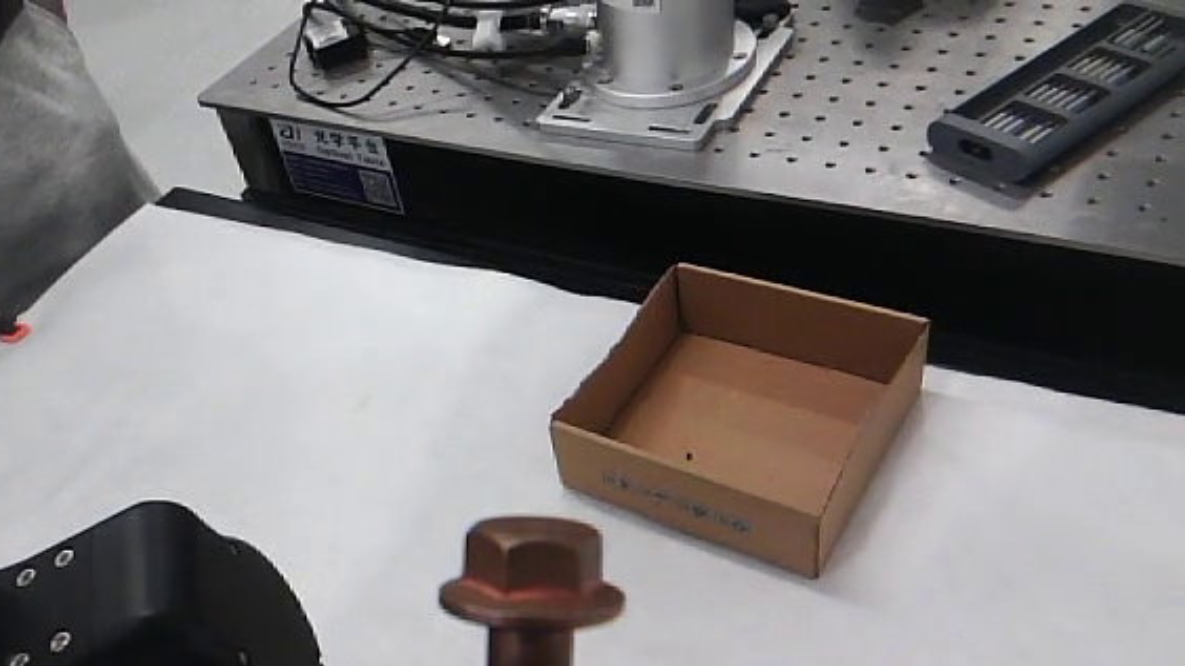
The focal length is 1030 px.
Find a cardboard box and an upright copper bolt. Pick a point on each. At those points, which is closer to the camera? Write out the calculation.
Cardboard box: pixel (681, 473), depth ~ 50.6 cm
Upright copper bolt: pixel (528, 633), depth ~ 10.4 cm
Compare the depths: 10.4 < 50.6
Closer: upright copper bolt
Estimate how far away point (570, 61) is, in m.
0.77
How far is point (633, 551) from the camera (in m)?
0.54
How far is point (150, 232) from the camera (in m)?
0.83
